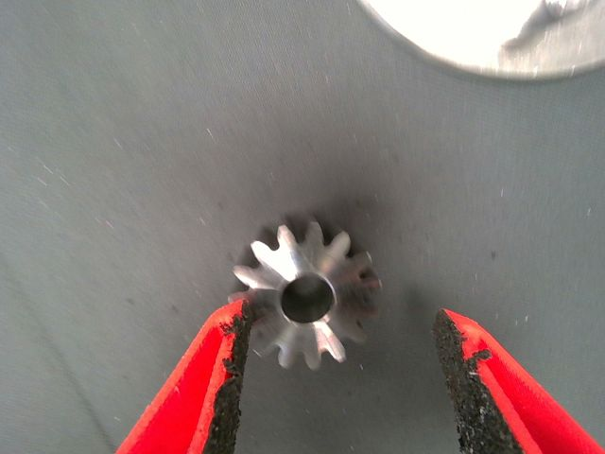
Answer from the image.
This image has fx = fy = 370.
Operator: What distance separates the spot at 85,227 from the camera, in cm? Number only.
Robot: 11
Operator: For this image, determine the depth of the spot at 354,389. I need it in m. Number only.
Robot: 0.13
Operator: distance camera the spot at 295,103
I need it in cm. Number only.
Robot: 11
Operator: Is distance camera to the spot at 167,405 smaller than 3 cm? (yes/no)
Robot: No
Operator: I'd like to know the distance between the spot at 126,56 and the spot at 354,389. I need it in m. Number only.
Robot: 0.13
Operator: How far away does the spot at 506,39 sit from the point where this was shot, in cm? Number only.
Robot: 11
